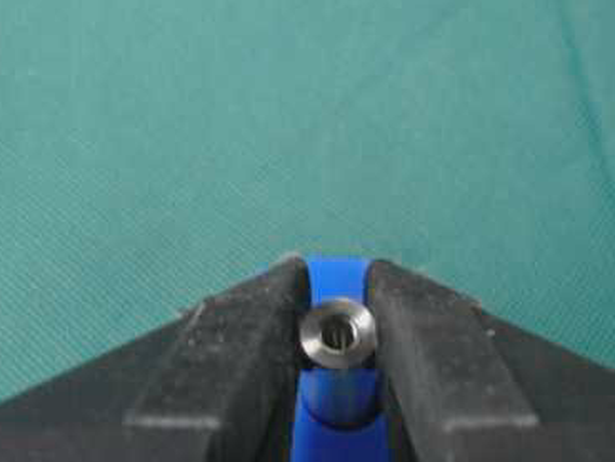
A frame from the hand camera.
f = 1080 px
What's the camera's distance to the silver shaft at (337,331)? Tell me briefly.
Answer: I'd estimate 153 millimetres.
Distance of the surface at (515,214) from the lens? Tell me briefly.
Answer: 244 millimetres from the camera.
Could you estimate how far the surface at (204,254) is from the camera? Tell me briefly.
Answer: I'd say 235 millimetres.
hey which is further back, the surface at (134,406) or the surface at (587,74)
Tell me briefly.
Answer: I'd go with the surface at (587,74).
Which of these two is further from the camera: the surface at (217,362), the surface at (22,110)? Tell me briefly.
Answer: I'd go with the surface at (22,110).
